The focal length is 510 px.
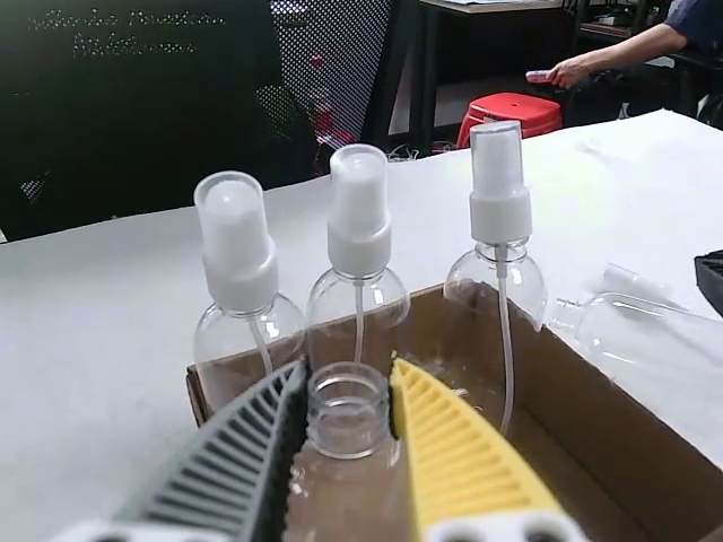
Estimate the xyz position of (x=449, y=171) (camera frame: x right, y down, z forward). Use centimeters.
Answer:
(9.3, -10.7, 52.9)

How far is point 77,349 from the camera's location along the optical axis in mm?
329

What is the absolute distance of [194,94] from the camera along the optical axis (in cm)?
56.0

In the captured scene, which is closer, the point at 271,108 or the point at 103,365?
the point at 103,365

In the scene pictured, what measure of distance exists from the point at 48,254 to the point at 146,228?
0.261 feet

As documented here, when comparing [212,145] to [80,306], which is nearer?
[80,306]

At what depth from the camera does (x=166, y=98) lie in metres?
0.55

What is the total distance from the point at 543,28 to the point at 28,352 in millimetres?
2512

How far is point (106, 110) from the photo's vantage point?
538 mm

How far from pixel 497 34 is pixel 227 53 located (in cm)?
204.0

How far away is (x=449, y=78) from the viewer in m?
2.30

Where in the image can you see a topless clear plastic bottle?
(348, 419)

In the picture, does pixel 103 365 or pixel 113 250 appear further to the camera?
pixel 113 250

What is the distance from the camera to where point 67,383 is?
30.4 cm

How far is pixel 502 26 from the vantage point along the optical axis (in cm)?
224.2

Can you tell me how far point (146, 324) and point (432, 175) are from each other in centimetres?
31.2

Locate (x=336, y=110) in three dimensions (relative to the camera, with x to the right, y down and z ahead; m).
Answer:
(-0.029, -0.205, 0.640)

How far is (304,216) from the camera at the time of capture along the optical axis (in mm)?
460
